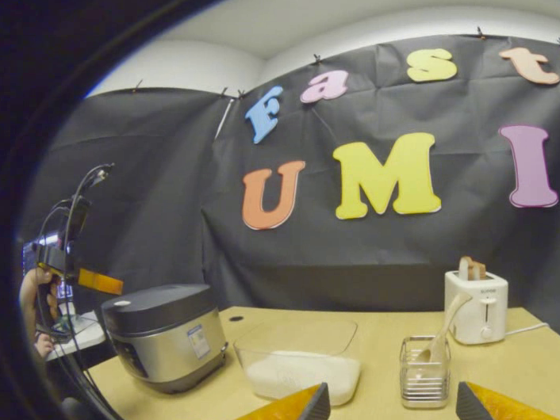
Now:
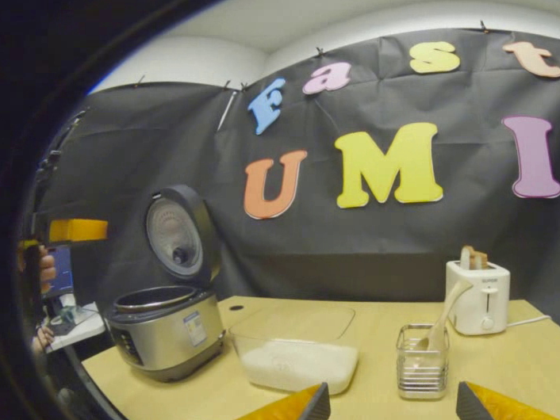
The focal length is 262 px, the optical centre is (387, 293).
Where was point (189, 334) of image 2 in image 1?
[193, 347]
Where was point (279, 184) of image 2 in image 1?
[277, 194]
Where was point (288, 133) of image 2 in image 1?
[286, 143]
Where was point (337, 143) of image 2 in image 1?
[335, 153]
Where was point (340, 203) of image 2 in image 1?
[339, 214]
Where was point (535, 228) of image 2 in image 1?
[531, 237]
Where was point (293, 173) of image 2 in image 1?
[292, 184]
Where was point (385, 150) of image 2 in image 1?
[383, 161]
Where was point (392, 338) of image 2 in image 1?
[394, 350]
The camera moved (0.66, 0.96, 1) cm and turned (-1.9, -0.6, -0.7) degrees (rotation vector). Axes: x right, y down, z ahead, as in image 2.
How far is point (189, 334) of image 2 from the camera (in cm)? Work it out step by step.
Same point in image 1: (193, 347)
Lens distortion: too large to triangulate
Estimated depth ≈ 37.9 cm
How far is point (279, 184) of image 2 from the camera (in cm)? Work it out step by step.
Same point in image 1: (277, 194)
Lens distortion: too large to triangulate
Estimated depth ≈ 87.8 cm
